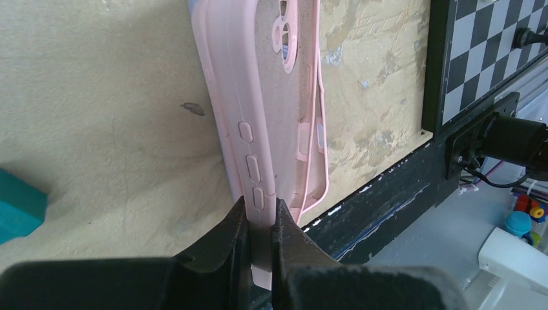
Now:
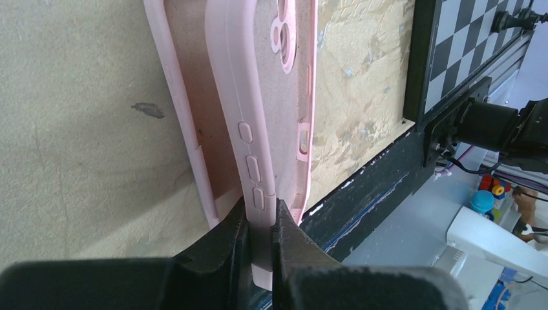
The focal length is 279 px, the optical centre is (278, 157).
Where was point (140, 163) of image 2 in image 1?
[184, 152]
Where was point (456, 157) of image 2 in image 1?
[483, 172]
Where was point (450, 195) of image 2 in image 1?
[479, 213]
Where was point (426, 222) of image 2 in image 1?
[452, 239]
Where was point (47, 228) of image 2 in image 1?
[113, 198]
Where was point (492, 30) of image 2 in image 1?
[514, 46]
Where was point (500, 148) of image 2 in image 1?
[526, 162]
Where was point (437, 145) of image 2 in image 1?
[460, 158]
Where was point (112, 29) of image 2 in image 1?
[172, 45]
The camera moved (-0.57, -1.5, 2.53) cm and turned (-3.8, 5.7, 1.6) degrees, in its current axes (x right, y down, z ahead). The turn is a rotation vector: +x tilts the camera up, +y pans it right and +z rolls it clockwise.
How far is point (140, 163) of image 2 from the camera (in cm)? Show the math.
Same point in image 1: (184, 152)
Lens distortion: small
Corrected for the turn = (184, 152) rotated by (3.8, -5.7, -1.6) degrees = (151, 136)
Shift in y = 136 - 163 = -27 px
Pixels from centre = 136 - 157 = -21 px
Depth = (focal length * move down - pixels from centre * move ahead) / shift = (279 * (-1.5) - (-21) * 2.53) / (-27) = (-418.5 - (-53.13)) / (-27) = -365.37 / (-27) = 13.5 cm
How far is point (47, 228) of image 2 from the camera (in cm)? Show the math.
Same point in image 1: (113, 198)
Lens distortion: small
Corrected for the turn = (113, 198) rotated by (3.8, -5.7, -1.6) degrees = (76, 187)
Shift in y = 187 - 228 = -41 px
Pixels from centre = 187 - 157 = 30 px
Depth = (focal length * move down - pixels from centre * move ahead) / shift = (279 * (-1.5) - 30 * 2.53) / (-41) = (-418.5 - 75.9) / (-41) = -494.4 / (-41) = 12.1 cm
